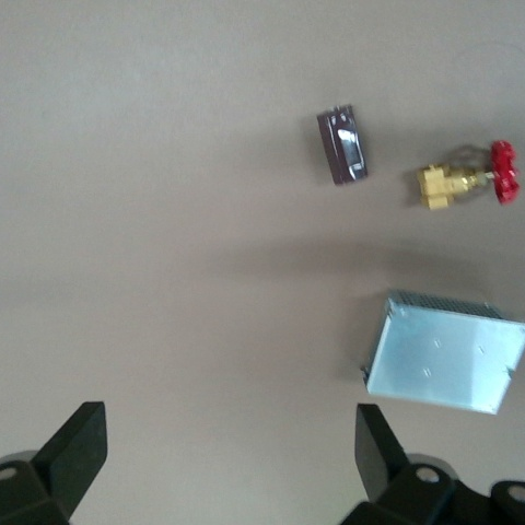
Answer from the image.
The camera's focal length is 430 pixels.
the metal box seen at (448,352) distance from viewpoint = 40 cm
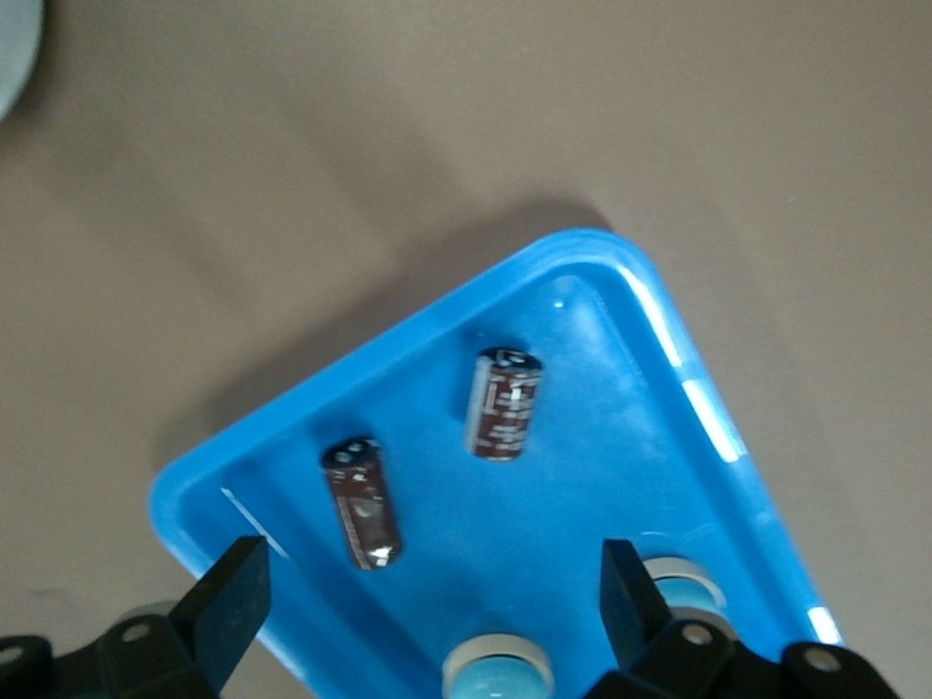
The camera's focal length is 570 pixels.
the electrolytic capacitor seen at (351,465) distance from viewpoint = 26 cm
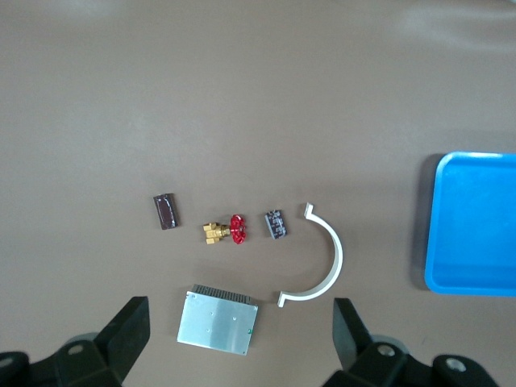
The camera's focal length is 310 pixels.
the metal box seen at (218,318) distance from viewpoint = 56 cm
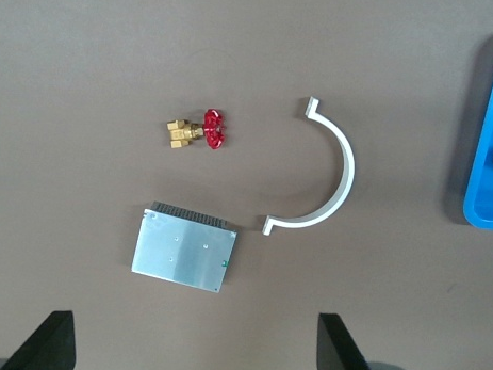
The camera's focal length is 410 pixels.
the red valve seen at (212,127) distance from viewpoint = 52 cm
